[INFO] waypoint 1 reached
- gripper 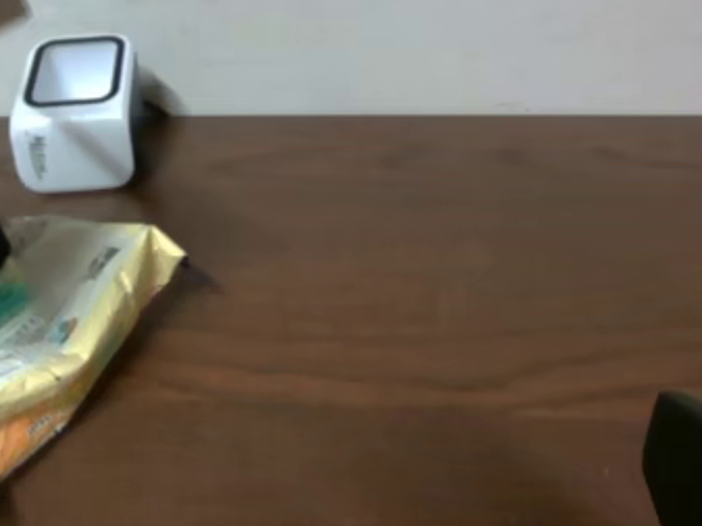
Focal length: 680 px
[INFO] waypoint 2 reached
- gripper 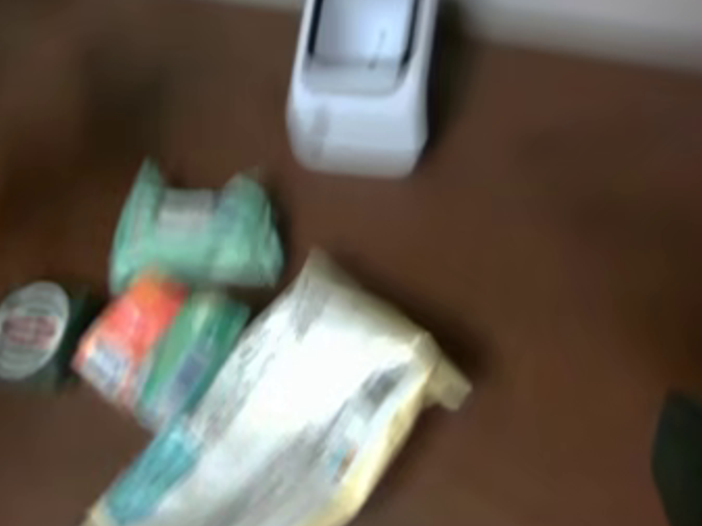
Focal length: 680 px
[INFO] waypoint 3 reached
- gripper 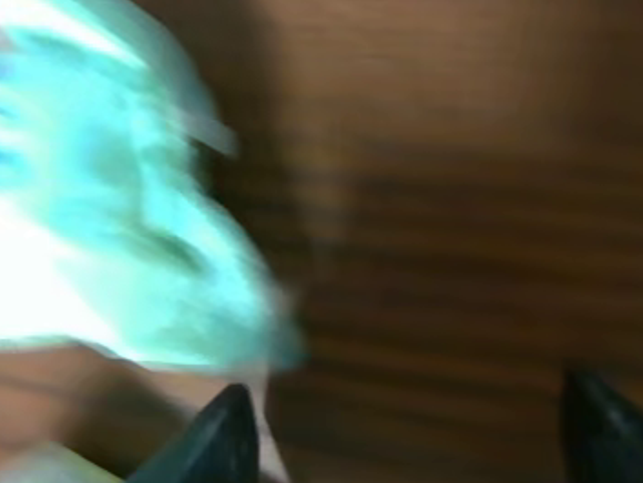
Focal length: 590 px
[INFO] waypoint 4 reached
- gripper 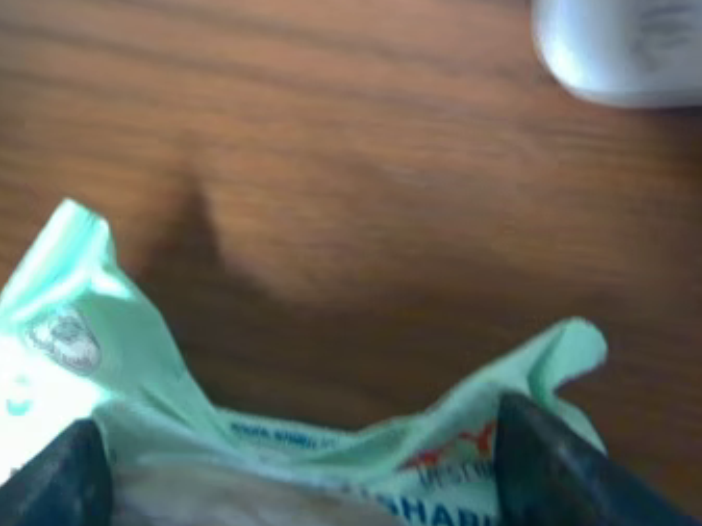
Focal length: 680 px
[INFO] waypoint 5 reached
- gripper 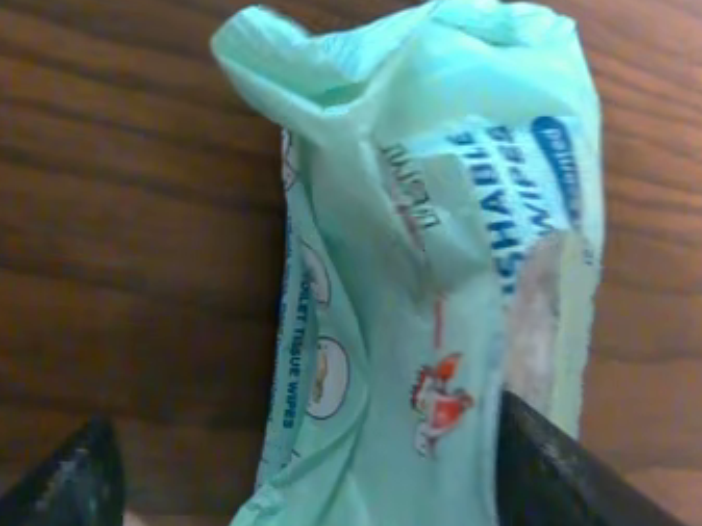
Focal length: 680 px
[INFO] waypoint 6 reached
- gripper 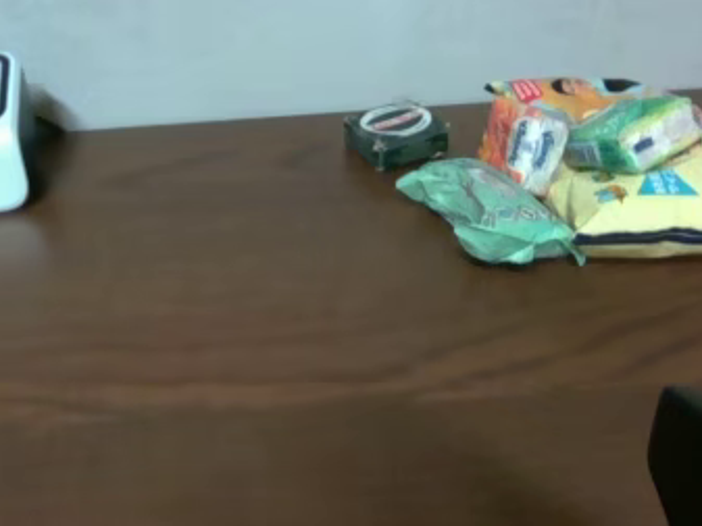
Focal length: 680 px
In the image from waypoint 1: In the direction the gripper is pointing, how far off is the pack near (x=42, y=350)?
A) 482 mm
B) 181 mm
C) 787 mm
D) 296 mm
B

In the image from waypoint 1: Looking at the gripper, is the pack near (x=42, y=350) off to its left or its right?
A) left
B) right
A

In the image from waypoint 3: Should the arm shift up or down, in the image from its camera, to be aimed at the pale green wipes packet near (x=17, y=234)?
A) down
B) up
B

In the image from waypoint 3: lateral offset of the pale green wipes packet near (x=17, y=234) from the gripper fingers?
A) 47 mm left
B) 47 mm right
A

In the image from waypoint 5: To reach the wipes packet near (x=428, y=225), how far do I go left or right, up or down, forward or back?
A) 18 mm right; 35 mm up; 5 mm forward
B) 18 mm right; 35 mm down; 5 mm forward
A

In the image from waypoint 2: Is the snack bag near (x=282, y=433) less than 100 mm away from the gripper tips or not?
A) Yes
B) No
B

